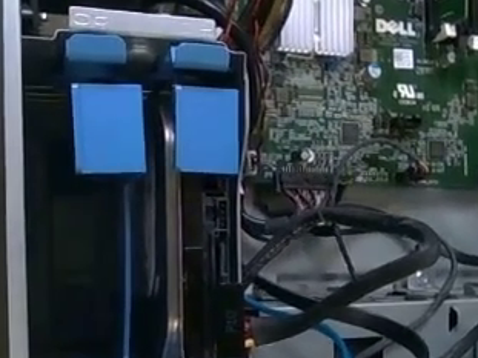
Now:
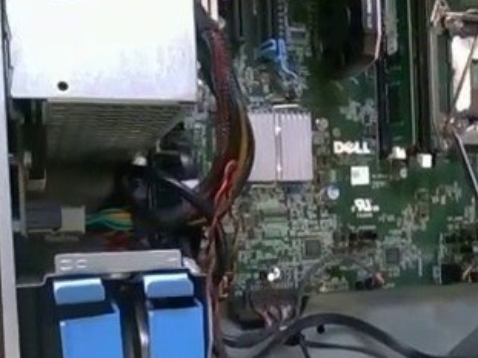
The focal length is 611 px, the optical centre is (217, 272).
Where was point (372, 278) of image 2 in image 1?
[415, 167]
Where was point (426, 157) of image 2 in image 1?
[477, 39]
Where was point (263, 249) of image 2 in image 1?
[296, 129]
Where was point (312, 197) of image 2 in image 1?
[352, 77]
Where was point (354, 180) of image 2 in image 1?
[397, 63]
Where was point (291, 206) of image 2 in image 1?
[328, 84]
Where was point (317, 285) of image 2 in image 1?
[354, 173]
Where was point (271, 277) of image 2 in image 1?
[304, 159]
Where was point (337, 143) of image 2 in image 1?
[379, 21]
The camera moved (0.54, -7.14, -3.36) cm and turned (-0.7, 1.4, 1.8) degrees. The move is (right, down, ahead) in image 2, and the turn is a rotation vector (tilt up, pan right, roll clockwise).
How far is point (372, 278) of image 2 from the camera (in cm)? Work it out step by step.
Same point in image 1: (415, 167)
Lens distortion: small
With the camera's turn undone = (415, 167) rotated by (0.7, -1.4, -1.8) degrees = (396, 154)
Parallax in y = 154 - 278 = -124 px
Pixels from centre = 154 - 272 = -118 px
Depth = (focal length * move down - pixels from centre * move ahead) / parallax = (611 * (-7.14) - (-118) * (-3.36)) / (-124) = (-4362.54 - 396.48) / (-124) = -4759.02 / (-124) = 38.4 cm
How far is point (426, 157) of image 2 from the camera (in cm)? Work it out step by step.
Same point in image 1: (477, 39)
Lens distortion: small
With the camera's turn undone = (477, 39) rotated by (0.7, -1.4, -1.8) degrees = (453, 25)
Parallax in y = 25 - 157 = -132 px
Pixels from centre = 25 - 272 = -247 px
Depth = (focal length * move down - pixels from centre * move ahead) / parallax = (611 * (-7.14) - (-247) * (-3.36)) / (-132) = (-4362.54 - 829.92) / (-132) = -5192.46 / (-132) = 39.3 cm
